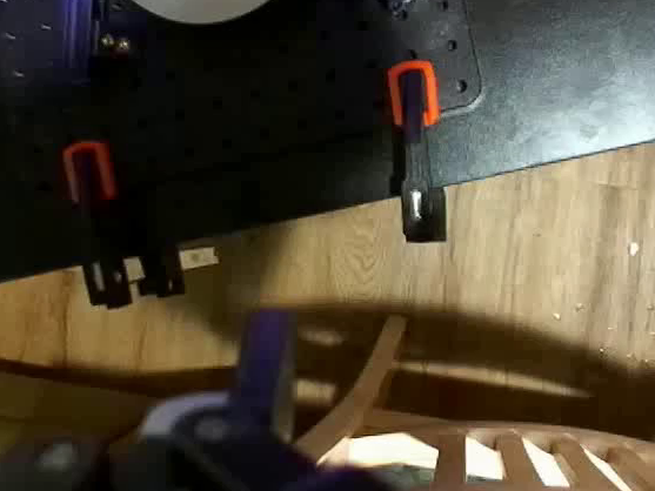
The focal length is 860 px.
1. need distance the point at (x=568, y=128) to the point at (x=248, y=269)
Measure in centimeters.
Approx. 92.4 cm.
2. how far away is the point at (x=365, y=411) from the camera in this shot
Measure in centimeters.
Approx. 81.4 cm.
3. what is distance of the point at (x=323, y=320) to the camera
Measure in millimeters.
Approx. 1394 mm.
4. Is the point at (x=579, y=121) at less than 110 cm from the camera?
Yes.
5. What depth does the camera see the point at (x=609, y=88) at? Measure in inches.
Approx. 20.5 in.
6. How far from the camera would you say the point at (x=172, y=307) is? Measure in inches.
Approx. 56.1 in.
